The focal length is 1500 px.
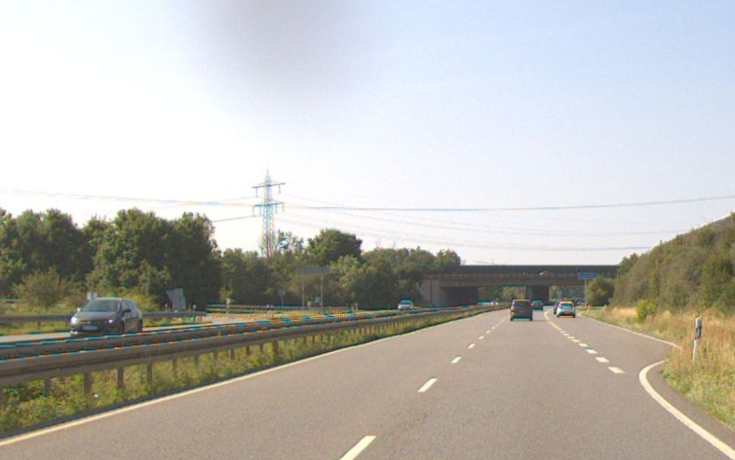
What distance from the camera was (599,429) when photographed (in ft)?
57.8

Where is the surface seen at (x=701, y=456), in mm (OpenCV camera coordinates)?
(3306, 2152, 14618)

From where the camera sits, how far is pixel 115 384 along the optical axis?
26.1 metres

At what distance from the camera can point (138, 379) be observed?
1109 inches

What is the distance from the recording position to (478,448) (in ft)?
50.9

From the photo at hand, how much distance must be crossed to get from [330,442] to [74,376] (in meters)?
11.4

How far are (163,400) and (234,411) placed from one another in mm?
2700

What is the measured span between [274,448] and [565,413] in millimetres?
5984

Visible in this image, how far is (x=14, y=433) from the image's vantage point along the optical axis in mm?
17737

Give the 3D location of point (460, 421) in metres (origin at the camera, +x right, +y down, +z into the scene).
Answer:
(1.18, 2.32, 19.00)

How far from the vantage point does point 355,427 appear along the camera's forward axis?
18245 millimetres

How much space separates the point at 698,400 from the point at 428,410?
182 inches

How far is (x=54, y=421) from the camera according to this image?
19522 mm

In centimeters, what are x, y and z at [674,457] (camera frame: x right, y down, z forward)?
(303, 215, 1460)

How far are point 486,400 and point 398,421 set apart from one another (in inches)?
164

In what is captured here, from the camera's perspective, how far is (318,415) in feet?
64.9

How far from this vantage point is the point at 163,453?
15080 millimetres
